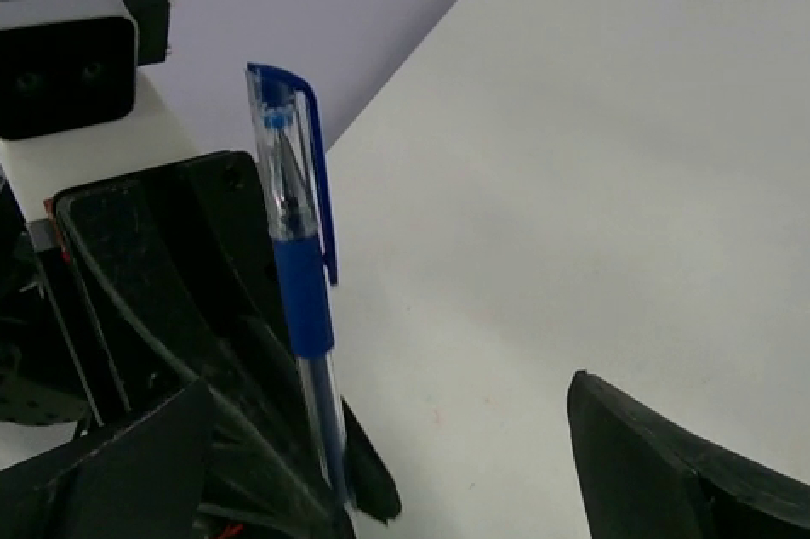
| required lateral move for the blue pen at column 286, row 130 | left |
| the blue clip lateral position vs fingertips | left by 20 mm |
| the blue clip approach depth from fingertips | 37 mm |
